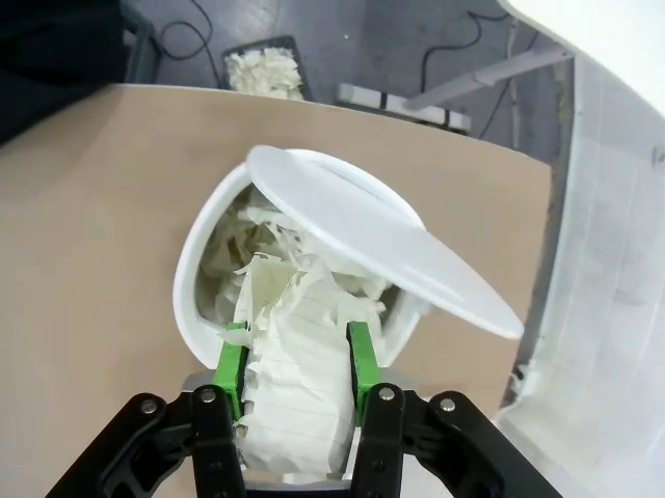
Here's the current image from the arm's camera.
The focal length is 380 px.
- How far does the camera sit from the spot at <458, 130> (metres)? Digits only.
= 1.250
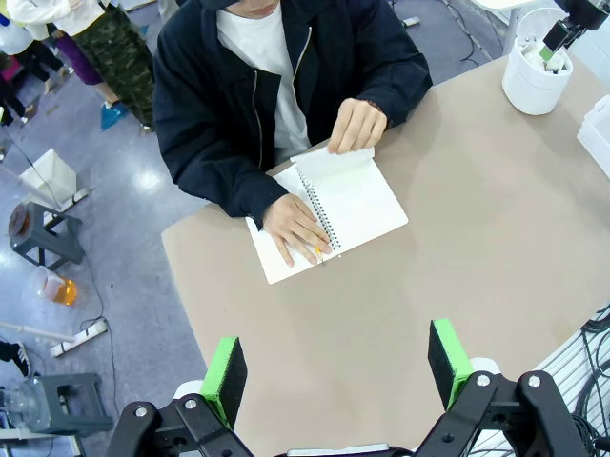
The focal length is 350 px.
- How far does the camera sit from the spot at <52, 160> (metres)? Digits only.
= 1.817
